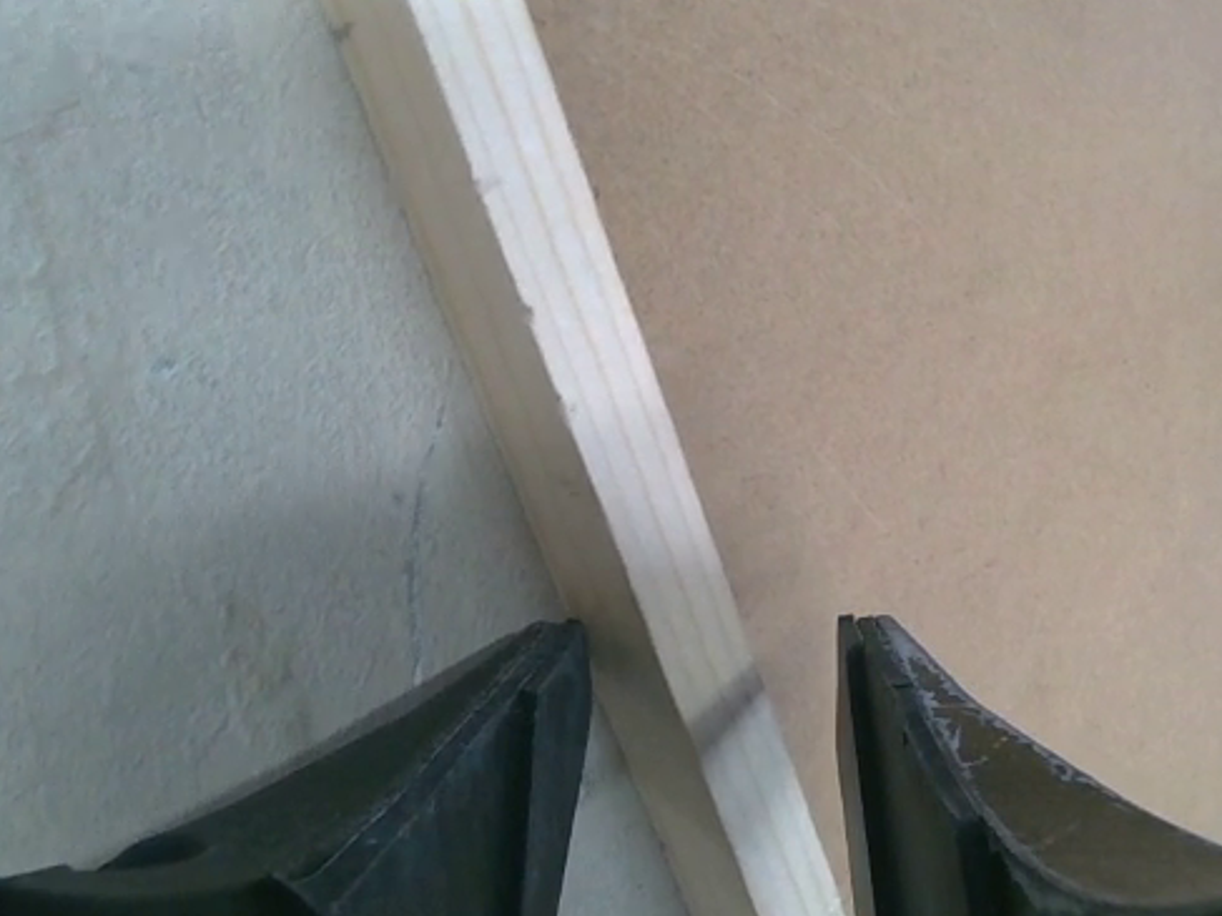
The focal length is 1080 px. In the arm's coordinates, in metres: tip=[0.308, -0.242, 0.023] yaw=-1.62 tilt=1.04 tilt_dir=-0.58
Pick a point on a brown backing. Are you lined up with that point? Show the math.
Brown backing: at (974, 86)
Spot straight below the gripper: (695, 638)
Error right in the image ≈ 0.076 m
Error up in the image ≈ 0.098 m
Image right, in the arm's axes = (cos(yaw), sin(yaw)) = (cos(-1.62), sin(-1.62)) = (-0.049, -0.999)
Image up, in the arm's axes = (-sin(yaw), cos(yaw)) = (0.999, -0.049)
Move = error right × image right + error up × image up = 0.076 × (-0.049, -0.999) + 0.098 × (0.999, -0.049) = (0.094, -0.081) m
New position = tip + move = (0.308, -0.242) + (0.094, -0.081) = (0.402, -0.323) m
Length of the move = √(0.094² + (-0.081)²) = 0.124 m
Lined up (within 0.02 m)? 0.124 ≥ 0.02, so no
